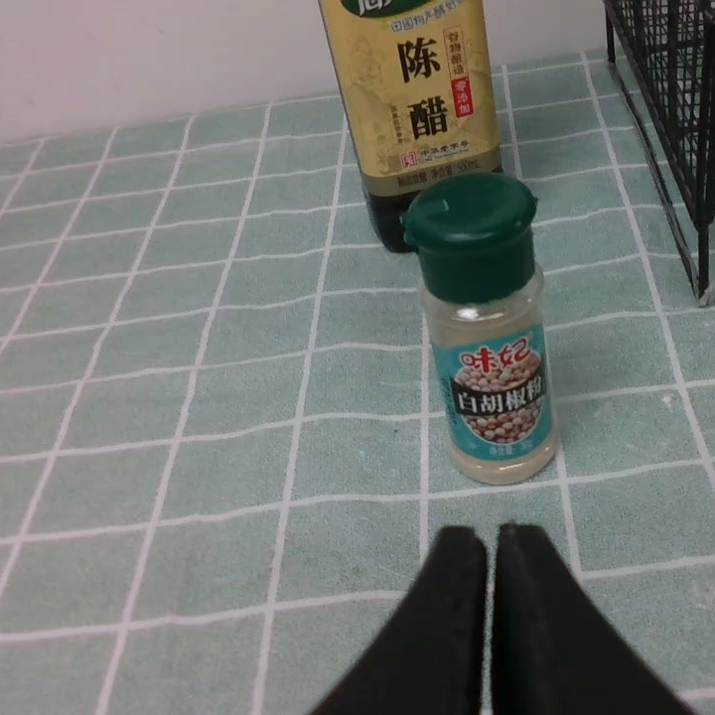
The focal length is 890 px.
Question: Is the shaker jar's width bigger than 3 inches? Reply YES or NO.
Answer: NO

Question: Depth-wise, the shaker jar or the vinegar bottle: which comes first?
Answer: the shaker jar

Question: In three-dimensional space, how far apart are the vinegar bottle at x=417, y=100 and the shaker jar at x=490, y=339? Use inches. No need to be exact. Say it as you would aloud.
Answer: six inches

